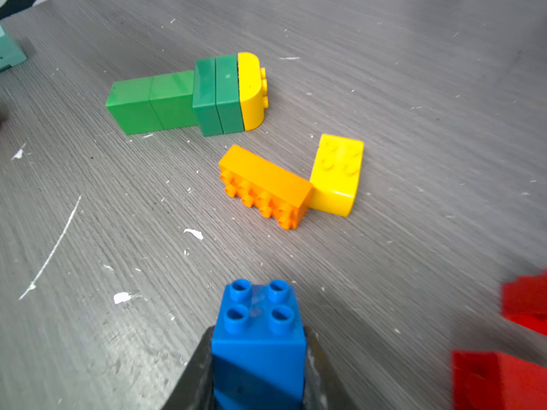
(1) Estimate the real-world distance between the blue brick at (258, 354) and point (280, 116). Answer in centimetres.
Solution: Close to 19.2 cm.
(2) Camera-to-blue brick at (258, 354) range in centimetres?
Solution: Looks like 7.5 cm.
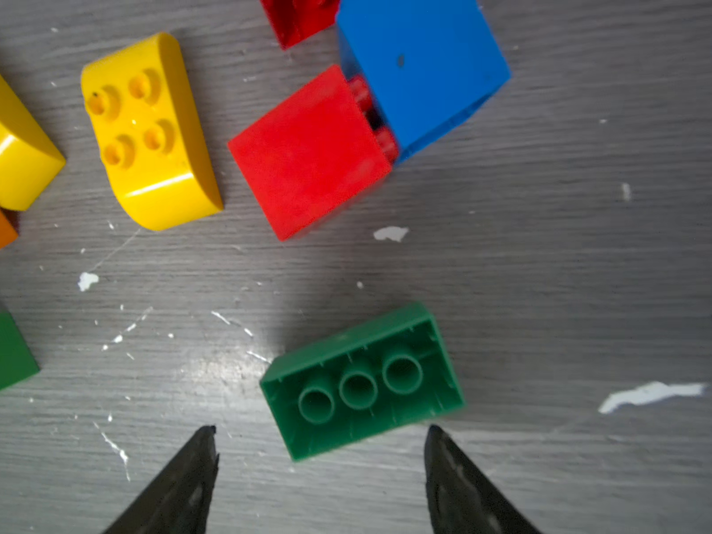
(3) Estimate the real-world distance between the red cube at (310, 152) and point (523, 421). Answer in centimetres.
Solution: Close to 12.6 cm.
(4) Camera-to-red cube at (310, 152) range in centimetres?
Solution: Looks like 8.4 cm.
